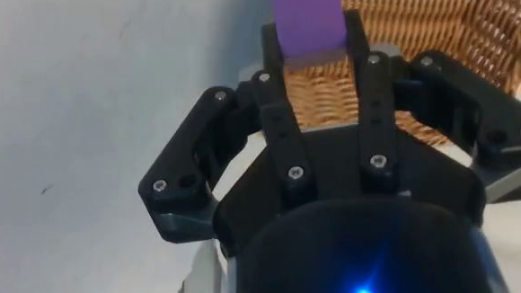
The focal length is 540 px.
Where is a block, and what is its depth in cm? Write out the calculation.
Pixel: (307, 10)
Opposite edges: (274, 17), (340, 5)
Apparent size = sqrt((340 - 274)**2 + (17 - 5)**2) = 67 px
Real size ~ 2.5 cm
Distance from the camera = focal length * real size / apparent size = 540 * 2.5 / 67 = 20.1 cm
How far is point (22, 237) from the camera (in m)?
0.52
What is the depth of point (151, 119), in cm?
45.0
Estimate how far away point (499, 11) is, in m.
0.38
